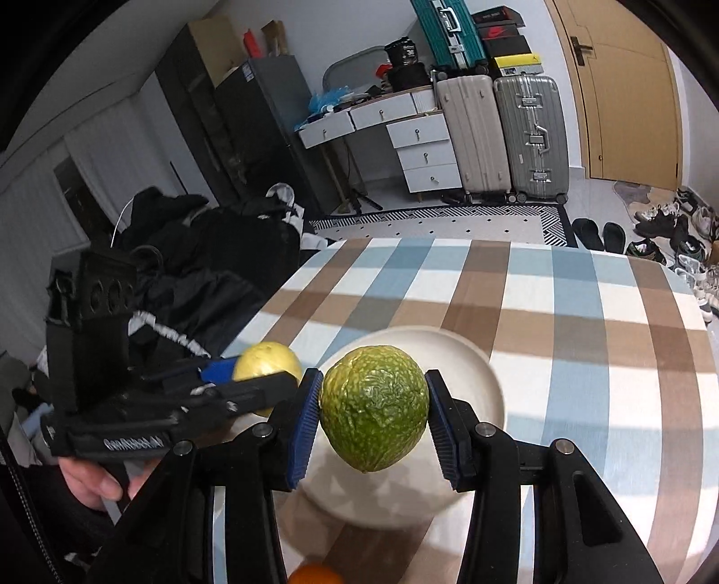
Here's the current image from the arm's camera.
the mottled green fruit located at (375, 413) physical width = 0.05 m
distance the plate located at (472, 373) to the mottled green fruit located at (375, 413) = 0.19 m
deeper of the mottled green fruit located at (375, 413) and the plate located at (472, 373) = the plate
